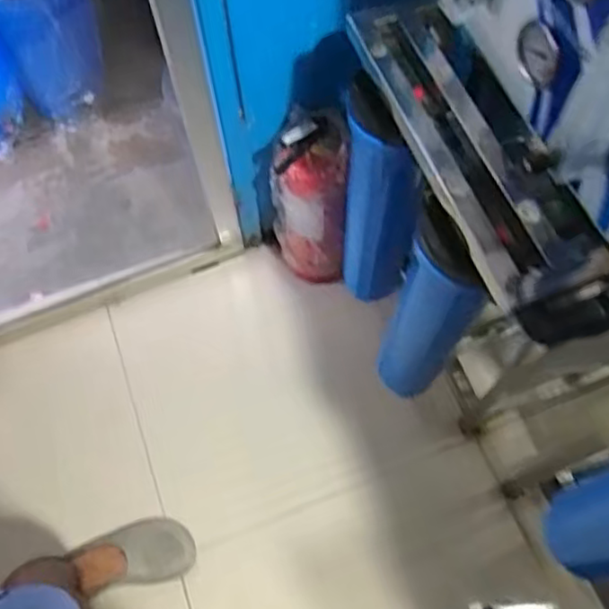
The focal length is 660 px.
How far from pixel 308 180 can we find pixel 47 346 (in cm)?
65.2

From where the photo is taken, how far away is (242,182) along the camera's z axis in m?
1.23

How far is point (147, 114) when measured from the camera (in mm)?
1586

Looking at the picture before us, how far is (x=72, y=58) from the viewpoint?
1.41m

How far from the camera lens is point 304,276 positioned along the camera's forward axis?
138.1 centimetres

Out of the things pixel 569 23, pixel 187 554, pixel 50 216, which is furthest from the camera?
pixel 50 216

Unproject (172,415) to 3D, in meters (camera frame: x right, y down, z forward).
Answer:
(-0.259, 0.215, 1.318)

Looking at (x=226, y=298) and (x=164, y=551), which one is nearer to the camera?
(x=164, y=551)

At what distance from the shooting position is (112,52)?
161.5 cm

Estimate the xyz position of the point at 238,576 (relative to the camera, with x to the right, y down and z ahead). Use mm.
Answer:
(-116, 470, 1192)

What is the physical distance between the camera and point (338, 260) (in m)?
1.24

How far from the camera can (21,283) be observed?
144.3cm

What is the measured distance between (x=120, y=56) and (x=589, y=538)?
1474 millimetres

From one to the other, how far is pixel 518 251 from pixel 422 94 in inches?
8.49

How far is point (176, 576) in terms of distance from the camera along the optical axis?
116.3cm

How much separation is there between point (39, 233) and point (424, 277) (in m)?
1.01

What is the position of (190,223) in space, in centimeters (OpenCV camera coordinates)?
(-25.4, -18.3, 147.0)

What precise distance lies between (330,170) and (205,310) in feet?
1.66

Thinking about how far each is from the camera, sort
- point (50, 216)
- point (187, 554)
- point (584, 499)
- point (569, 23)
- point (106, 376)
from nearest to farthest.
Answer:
point (569, 23) → point (584, 499) → point (187, 554) → point (106, 376) → point (50, 216)

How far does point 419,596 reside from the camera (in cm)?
125.9

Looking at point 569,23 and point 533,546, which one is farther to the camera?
point 533,546

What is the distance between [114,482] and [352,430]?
1.495ft

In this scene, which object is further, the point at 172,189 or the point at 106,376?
the point at 172,189
